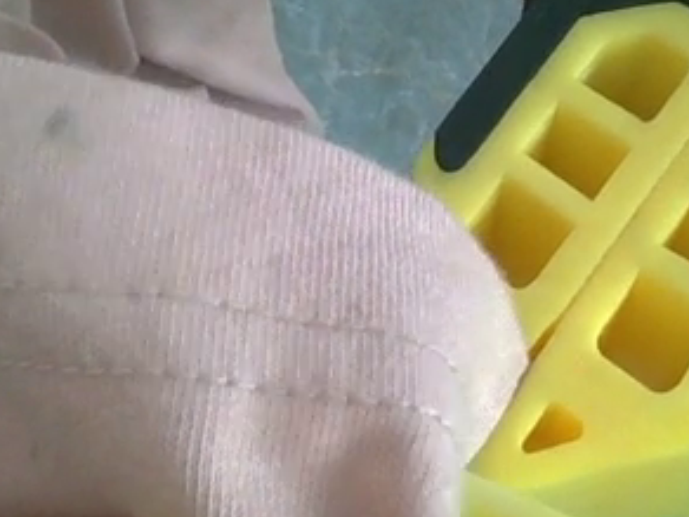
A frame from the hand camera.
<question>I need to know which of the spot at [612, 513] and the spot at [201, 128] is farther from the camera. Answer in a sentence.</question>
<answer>Ranking the spot at [612, 513] and the spot at [201, 128] by depth, the farther comes out as the spot at [612, 513].</answer>
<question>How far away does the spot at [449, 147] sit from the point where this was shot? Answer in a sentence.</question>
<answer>As far as I can tell, the spot at [449, 147] is 110 mm from the camera.</answer>
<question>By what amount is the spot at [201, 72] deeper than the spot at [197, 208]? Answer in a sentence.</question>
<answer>The extra depth of the spot at [201, 72] over the spot at [197, 208] is 247 mm.</answer>
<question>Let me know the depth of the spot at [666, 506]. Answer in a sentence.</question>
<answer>The spot at [666, 506] appears at a camera distance of 106 mm.</answer>
